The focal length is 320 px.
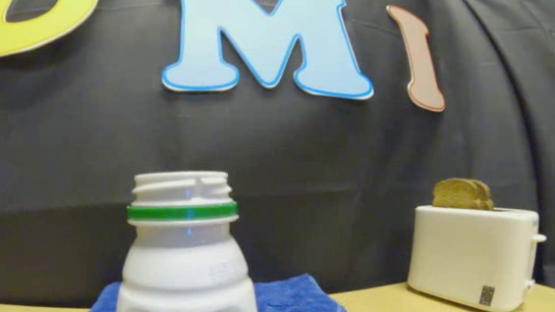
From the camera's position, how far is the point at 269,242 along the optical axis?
1.546 feet

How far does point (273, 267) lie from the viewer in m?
0.472

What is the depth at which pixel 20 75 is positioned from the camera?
37.7cm

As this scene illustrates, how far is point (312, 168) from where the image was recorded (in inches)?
19.92

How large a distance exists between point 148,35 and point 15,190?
359mm

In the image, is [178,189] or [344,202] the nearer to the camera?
[178,189]

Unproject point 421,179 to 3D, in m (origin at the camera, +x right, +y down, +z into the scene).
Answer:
(0.305, 0.037, 0.613)

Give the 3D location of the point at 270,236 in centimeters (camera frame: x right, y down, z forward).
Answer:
(-0.8, 14.1, 47.2)

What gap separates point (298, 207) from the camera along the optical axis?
48.9cm

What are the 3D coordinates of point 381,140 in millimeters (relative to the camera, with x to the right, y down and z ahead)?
(197, -40, 574)

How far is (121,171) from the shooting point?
41.6cm

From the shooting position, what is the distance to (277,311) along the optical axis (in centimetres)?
37.3

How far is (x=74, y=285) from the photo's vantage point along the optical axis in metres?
0.366

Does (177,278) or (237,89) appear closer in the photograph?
(177,278)

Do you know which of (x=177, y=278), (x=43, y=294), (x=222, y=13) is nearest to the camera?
(x=177, y=278)

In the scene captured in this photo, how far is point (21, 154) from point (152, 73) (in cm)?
25.3

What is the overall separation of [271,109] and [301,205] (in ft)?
0.582

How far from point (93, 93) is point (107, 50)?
9.2 cm

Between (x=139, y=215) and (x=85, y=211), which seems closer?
(x=139, y=215)

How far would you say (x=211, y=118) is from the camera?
0.467 m

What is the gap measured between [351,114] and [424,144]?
0.209 m

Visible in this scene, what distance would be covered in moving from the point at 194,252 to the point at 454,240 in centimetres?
48.6

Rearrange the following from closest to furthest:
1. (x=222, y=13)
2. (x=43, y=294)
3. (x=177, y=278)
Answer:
(x=177, y=278) → (x=43, y=294) → (x=222, y=13)
